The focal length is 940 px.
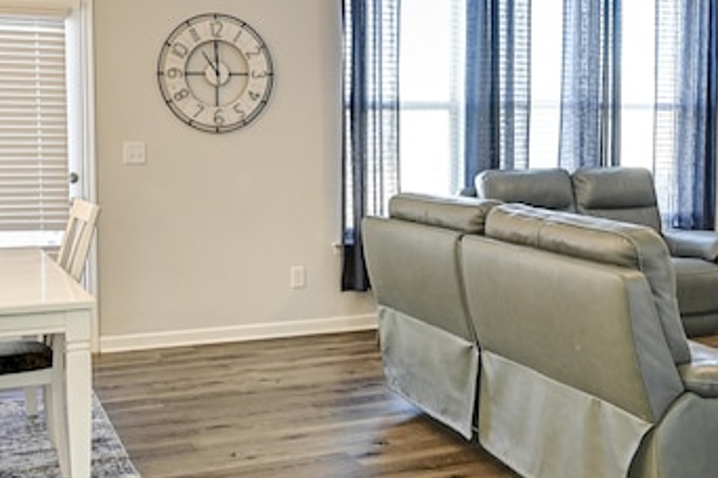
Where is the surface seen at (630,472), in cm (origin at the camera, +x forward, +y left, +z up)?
(284, -81, -70)

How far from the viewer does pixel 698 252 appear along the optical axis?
572 cm

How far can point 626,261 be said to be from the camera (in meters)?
2.71

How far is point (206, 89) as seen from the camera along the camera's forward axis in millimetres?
5457

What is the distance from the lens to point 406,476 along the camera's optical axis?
3.54 metres

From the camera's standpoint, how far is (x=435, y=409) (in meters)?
3.94

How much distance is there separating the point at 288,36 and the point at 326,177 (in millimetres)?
889

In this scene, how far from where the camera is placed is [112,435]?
3958mm

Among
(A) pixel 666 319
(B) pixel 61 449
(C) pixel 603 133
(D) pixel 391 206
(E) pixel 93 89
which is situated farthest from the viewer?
(C) pixel 603 133

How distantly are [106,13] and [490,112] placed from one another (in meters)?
2.46

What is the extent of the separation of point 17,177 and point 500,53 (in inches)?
120

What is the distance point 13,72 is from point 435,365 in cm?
285

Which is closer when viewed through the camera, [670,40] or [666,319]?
[666,319]

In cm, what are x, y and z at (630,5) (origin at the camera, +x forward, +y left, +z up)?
(661, -192, 165)

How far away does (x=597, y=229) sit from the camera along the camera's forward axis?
9.40 ft

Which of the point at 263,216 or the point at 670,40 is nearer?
the point at 263,216

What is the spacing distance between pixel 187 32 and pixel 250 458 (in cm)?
269

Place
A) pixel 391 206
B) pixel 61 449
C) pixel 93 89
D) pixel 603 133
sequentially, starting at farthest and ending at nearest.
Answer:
pixel 603 133, pixel 93 89, pixel 391 206, pixel 61 449

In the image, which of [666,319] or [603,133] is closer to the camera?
[666,319]

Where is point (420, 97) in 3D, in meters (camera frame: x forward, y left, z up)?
(6.01, -0.40, 0.91)

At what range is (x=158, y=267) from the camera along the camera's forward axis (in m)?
5.46

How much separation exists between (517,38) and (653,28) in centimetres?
118

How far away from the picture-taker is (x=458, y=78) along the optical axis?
6.08 metres
